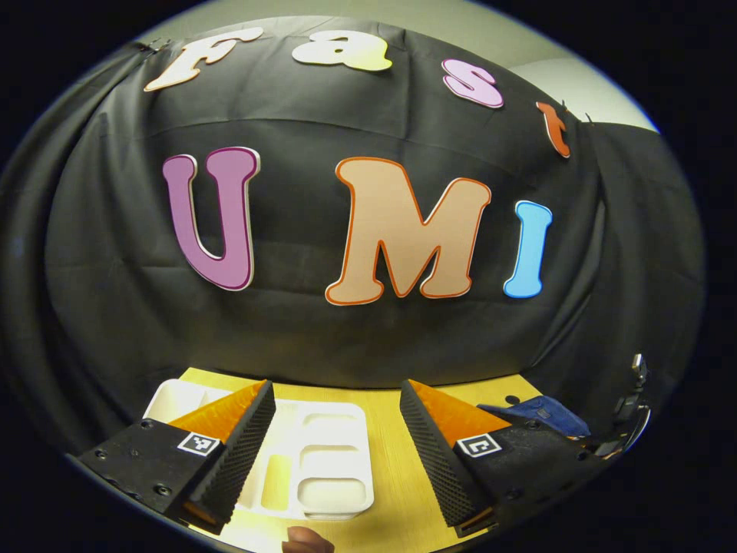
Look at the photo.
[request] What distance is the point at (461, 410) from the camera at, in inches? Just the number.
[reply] 4.0
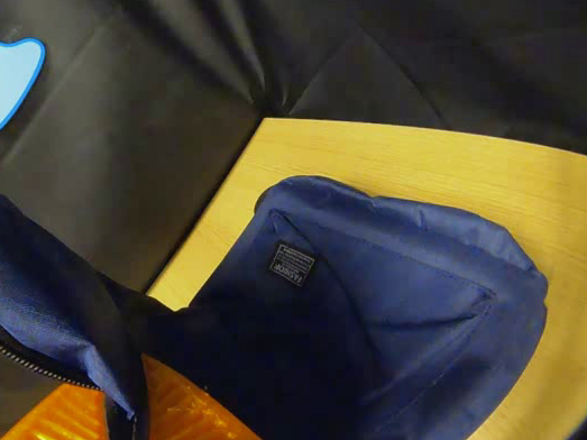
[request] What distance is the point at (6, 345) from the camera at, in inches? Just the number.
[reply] 3.1
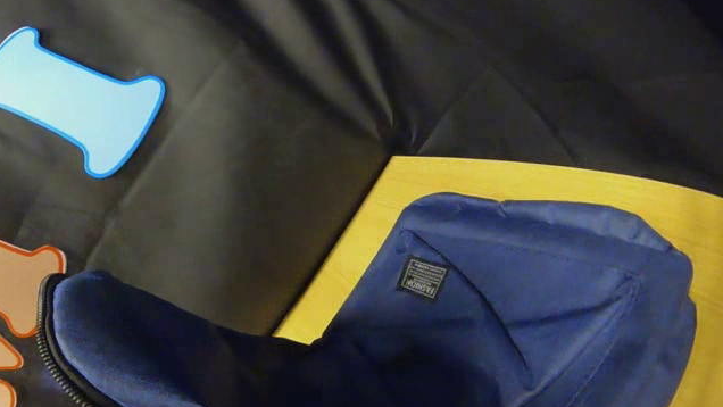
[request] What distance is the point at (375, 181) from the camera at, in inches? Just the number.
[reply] 24.3
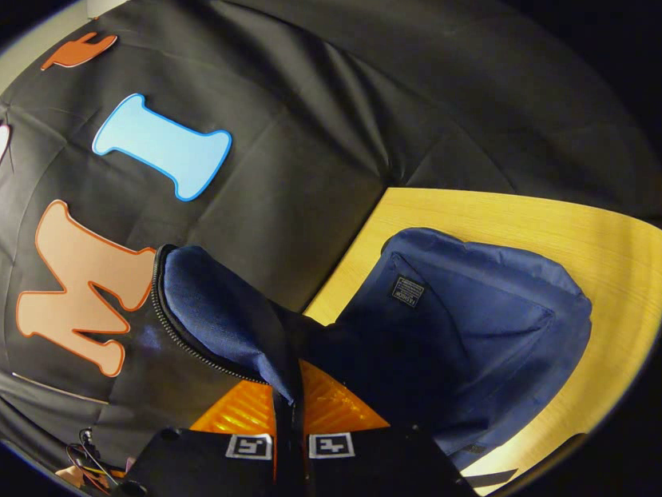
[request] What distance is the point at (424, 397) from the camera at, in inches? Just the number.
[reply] 7.5
